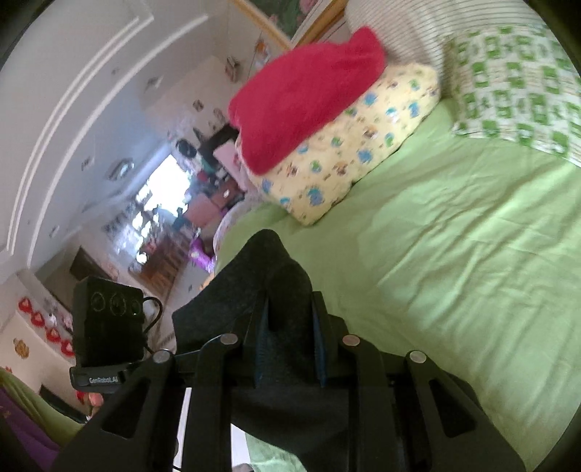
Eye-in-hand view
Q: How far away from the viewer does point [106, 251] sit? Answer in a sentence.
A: I'd say 134.9 inches.
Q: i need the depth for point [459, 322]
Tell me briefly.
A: Somewhere near 6.4 inches.
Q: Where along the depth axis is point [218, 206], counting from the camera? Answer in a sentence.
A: The camera is 95.5 inches from point [218, 206].
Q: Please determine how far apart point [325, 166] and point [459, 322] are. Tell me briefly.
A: Close to 13.9 inches.
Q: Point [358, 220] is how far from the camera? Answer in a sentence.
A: I'd estimate 14.4 inches.
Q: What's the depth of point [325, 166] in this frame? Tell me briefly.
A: Estimated at 16.3 inches.
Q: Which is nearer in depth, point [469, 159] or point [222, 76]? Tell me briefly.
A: Looks like point [469, 159].
